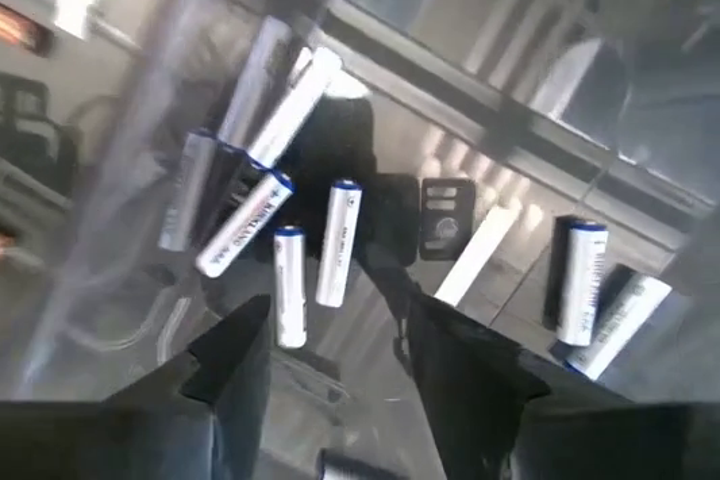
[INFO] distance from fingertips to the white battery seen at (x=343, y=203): 5 cm
